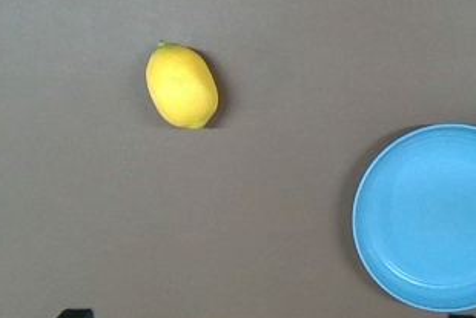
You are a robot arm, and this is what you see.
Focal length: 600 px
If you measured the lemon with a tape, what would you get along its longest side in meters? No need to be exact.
0.09
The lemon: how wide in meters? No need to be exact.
0.06
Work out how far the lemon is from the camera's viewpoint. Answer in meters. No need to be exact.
0.55
